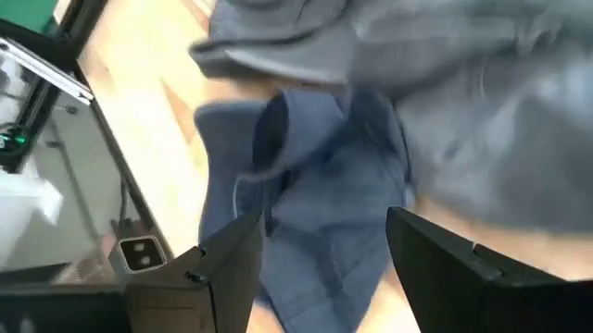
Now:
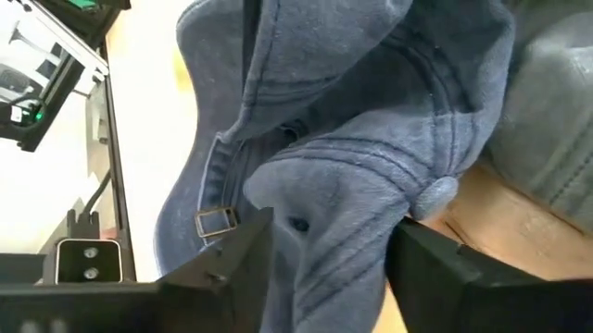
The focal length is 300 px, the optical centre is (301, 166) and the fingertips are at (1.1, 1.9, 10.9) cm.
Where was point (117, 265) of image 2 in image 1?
[157, 253]
